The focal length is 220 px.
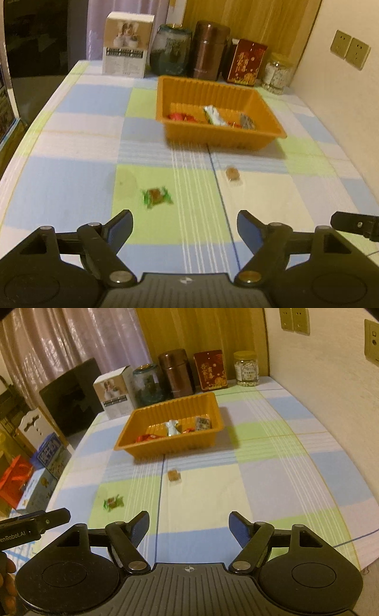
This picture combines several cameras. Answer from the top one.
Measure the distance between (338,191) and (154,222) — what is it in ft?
1.40

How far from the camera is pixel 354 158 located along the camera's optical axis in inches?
21.25

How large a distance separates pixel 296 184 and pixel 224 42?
18.83 inches

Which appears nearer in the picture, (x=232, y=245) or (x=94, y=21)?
(x=232, y=245)

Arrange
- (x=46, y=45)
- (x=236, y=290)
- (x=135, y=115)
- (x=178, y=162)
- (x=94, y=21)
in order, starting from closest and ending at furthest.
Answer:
(x=236, y=290), (x=178, y=162), (x=135, y=115), (x=46, y=45), (x=94, y=21)

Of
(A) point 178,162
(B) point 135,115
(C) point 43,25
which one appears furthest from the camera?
(C) point 43,25

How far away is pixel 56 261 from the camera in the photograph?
0.06 meters

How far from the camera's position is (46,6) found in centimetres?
54.0

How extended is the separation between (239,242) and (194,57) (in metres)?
0.57

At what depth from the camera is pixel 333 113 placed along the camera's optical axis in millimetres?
632

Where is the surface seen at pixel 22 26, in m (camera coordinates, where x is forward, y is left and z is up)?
(0.561, 0.646, 0.507)

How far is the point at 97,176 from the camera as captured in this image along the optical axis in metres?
0.34

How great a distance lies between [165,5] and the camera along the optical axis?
3.969 feet

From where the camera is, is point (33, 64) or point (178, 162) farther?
point (33, 64)

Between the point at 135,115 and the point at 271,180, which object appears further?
the point at 135,115

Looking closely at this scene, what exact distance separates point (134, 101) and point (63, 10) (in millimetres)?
510

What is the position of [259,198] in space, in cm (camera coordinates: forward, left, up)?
(37.8, -12.7, -8.0)

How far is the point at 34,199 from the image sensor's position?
275mm

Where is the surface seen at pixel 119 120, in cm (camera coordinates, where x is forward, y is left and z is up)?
(46.3, 15.2, 7.4)

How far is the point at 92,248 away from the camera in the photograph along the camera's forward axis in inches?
2.86

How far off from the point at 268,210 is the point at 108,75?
57.3cm

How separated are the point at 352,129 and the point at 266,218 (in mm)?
469

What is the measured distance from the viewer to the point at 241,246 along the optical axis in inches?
11.85
